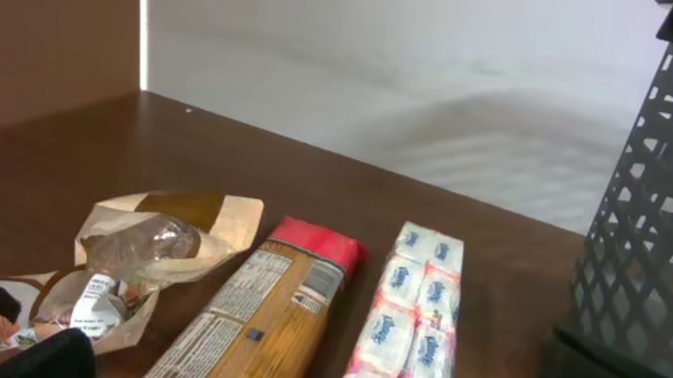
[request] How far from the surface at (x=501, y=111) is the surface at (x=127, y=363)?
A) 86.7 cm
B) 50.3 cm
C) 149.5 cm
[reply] B
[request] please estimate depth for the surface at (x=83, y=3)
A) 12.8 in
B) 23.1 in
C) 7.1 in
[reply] B
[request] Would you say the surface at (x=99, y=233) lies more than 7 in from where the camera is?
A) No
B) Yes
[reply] B
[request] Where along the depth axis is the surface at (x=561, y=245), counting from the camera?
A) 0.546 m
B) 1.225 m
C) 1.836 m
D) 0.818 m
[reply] A
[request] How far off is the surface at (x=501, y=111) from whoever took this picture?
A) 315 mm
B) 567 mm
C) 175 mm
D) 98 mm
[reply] B
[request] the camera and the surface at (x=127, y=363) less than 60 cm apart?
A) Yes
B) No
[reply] A
